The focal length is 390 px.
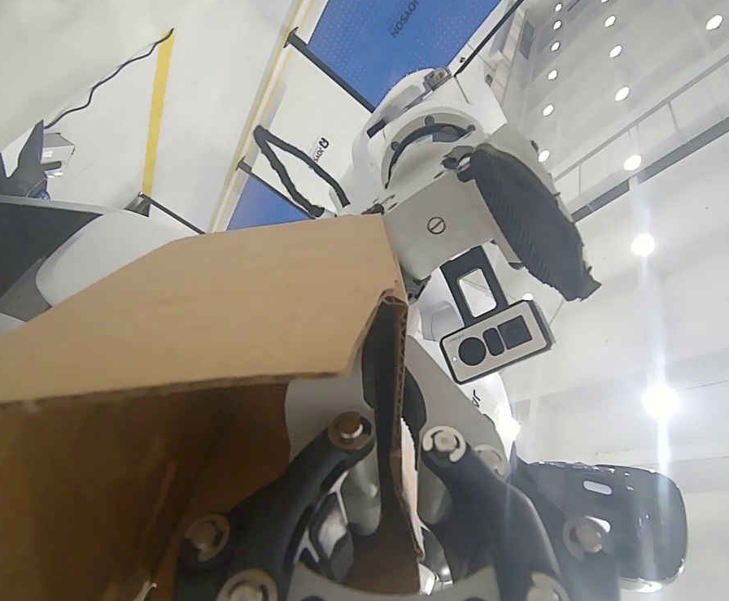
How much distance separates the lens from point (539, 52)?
7.208m

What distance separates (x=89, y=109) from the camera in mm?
1467

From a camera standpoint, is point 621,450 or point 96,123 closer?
point 96,123

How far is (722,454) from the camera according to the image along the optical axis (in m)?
3.224

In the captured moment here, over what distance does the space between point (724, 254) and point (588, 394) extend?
2167 millimetres

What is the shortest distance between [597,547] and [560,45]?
29.468 feet

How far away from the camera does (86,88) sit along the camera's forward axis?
0.354 metres

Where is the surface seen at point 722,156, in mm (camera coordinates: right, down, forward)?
(4332, -1788, 4380)

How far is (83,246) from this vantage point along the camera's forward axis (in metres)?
0.461

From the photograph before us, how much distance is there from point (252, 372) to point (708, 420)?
4.991 meters

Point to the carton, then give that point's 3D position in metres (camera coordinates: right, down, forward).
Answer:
[102,363], at (-0.045, 0.011, 0.068)

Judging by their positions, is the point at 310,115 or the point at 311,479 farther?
the point at 310,115

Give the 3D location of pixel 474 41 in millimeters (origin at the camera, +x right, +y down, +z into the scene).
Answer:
(741, -1740, 2690)

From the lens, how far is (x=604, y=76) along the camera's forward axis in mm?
6084

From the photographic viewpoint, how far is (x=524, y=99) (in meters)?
7.349

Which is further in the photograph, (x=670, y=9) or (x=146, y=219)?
(x=670, y=9)

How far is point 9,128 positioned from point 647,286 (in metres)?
5.601

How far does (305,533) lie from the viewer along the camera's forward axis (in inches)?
2.74
